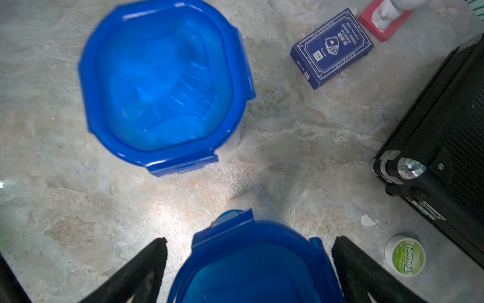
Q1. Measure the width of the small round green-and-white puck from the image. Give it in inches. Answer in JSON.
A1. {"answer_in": 2.0}

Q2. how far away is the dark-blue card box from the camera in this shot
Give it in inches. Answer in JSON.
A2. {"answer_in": 8.7}

